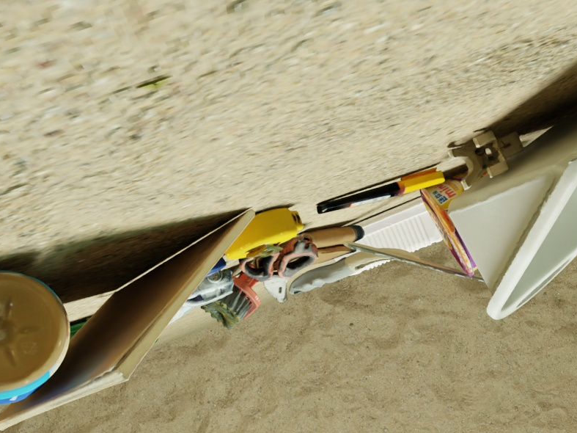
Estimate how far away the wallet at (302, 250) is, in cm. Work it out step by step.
Edge pixels: (249, 276), (359, 226)
Physical size ≈ 13.9 cm
Size in the image = sqrt((359 - 249)^2 + (276 - 226)^2) = 121 px
Focal length ≈ 670 px
Distance from the camera = focal length * physical size / size in the image = 670 * 13.9 / 121 = 77.0 cm
